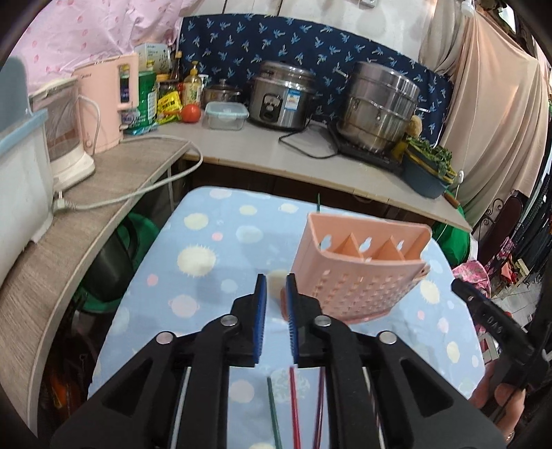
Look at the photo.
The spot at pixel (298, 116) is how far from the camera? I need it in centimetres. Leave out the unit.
73.2
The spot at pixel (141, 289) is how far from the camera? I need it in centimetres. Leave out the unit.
25.3
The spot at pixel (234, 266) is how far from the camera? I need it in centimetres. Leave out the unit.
32.4
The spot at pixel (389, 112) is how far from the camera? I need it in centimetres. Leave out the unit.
56.2
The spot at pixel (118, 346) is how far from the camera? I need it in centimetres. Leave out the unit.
18.0
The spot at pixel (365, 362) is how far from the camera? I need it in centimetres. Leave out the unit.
5.7
